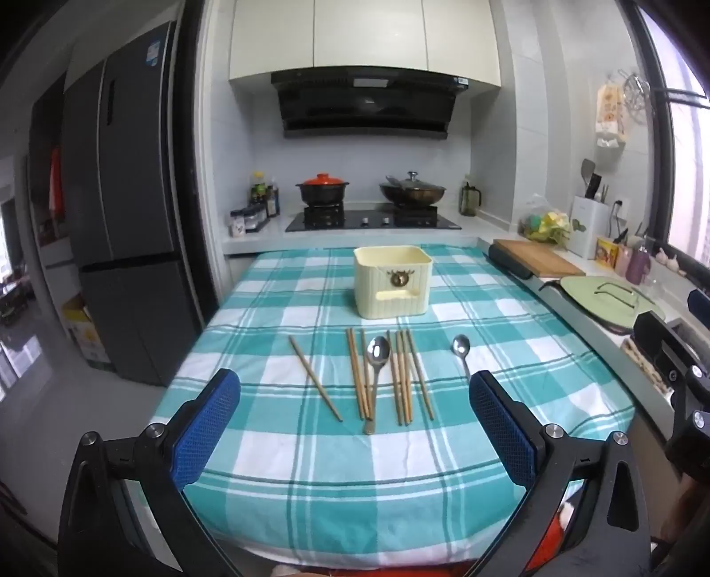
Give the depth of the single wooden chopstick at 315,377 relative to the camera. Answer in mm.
about 435 mm
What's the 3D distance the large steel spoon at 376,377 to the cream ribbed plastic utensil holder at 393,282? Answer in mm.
about 211 mm
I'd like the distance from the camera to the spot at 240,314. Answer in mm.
about 611 mm
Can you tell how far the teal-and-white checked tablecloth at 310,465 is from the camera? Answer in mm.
about 288 mm
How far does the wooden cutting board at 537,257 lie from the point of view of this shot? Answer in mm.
about 733 mm
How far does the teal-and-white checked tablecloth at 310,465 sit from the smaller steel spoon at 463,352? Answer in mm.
about 338 mm
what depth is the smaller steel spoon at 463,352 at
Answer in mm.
about 479 mm
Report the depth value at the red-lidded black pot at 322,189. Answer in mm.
about 1144 mm
